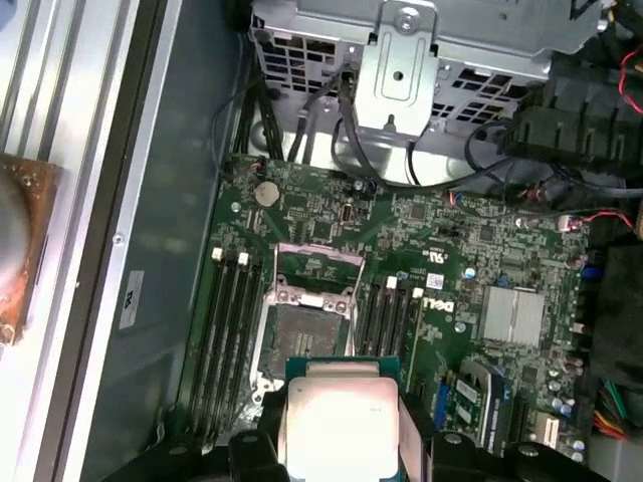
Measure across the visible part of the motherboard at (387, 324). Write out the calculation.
True span ≈ 30.9 cm
Endpoints: (198, 292), (581, 358)
Apparent span = √((581 - 198)² + (358 - 292)²) = 389 px
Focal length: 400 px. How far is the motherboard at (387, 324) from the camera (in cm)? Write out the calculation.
Depth = focal length · true span / apparent span = 400 · 30.9 / 389 = 31.8 cm
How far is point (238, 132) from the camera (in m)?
0.341
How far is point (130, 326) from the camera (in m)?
0.213
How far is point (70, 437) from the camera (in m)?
0.165
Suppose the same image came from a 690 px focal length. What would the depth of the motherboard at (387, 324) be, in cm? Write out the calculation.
Depth = focal length · true span / apparent span = 690 · 30.9 / 389 = 54.8 cm
